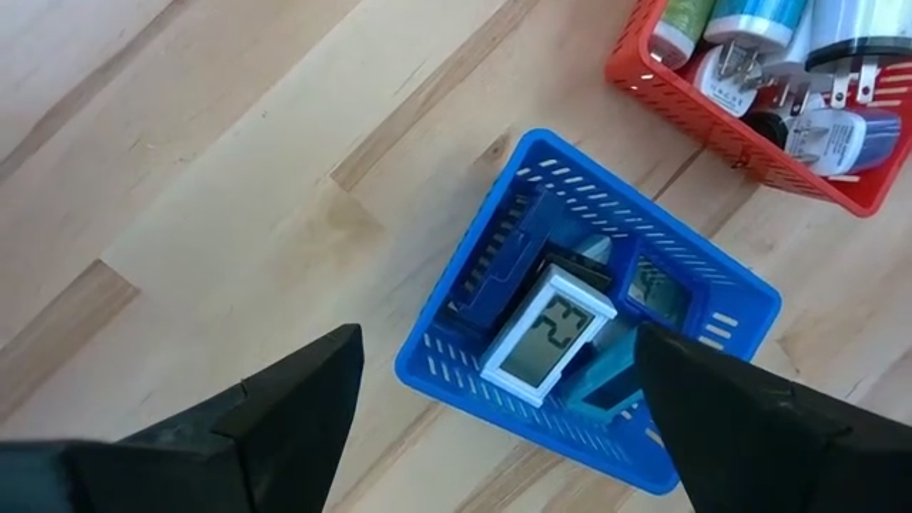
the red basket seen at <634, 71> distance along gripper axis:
12.8 centimetres.
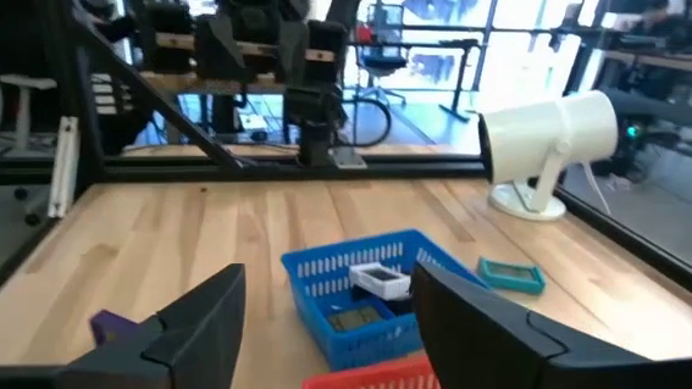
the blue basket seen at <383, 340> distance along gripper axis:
15.6 centimetres.
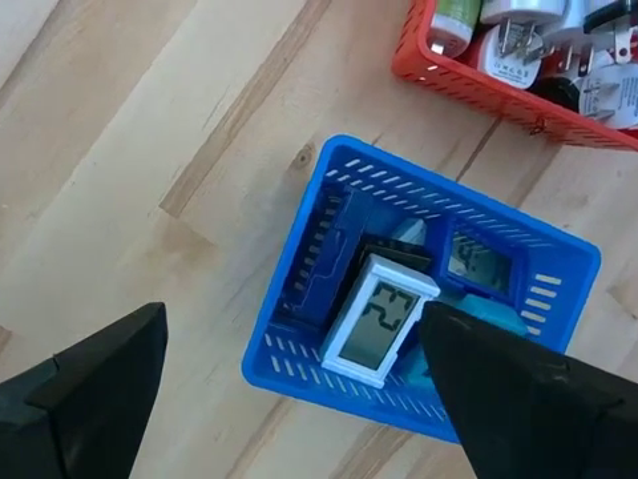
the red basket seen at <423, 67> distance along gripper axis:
12.7 centimetres.
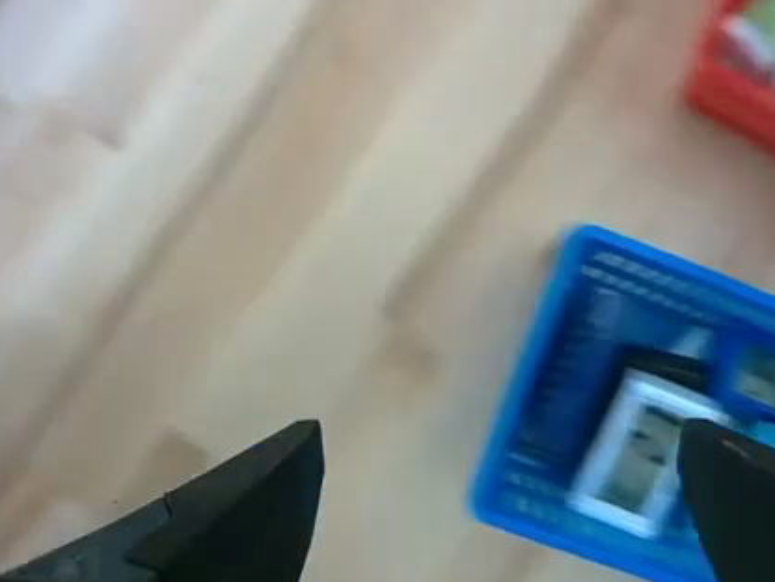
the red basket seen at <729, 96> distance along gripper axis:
15.9 centimetres.
